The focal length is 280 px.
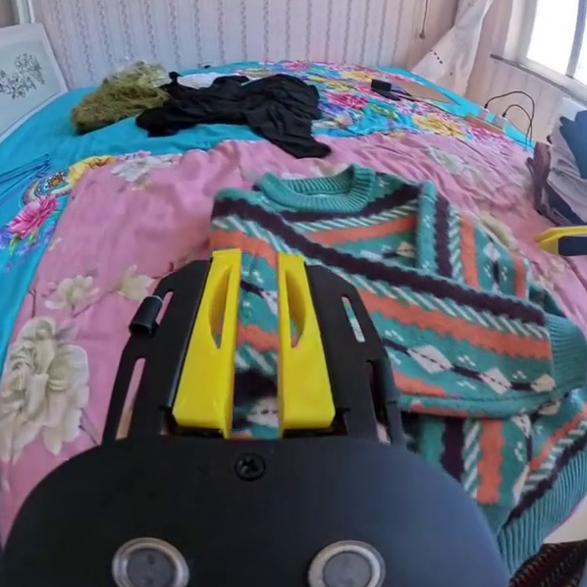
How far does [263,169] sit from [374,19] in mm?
1672

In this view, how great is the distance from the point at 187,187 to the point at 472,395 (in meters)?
0.50

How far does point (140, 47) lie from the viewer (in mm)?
917

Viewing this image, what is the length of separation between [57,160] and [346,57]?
67.28 inches

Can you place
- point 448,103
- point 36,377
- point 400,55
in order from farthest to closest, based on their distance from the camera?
point 400,55, point 448,103, point 36,377

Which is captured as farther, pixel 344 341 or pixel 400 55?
pixel 400 55

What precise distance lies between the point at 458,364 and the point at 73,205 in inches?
25.76

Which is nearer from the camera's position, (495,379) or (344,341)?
(344,341)

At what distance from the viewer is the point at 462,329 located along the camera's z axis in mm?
287

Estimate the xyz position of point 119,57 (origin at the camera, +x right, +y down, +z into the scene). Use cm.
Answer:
(-91.1, -123.1, 91.2)

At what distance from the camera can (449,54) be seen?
1.23m

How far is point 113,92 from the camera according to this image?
65.4 centimetres

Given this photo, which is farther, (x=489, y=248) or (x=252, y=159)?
(x=252, y=159)

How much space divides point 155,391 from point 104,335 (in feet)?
0.91

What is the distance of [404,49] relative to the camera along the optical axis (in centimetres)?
131.7

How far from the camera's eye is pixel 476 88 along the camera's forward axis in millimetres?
1385

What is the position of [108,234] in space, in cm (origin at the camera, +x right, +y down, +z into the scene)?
(-28.8, -8.5, 36.2)

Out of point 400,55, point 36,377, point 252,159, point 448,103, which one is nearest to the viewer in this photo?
point 36,377

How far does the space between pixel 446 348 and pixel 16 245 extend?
2.274ft

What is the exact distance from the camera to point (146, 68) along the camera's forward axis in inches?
27.45

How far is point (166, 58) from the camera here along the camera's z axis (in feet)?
3.35

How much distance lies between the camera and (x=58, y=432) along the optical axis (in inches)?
7.77

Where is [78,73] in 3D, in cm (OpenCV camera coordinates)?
(-116.5, -116.8, 87.5)
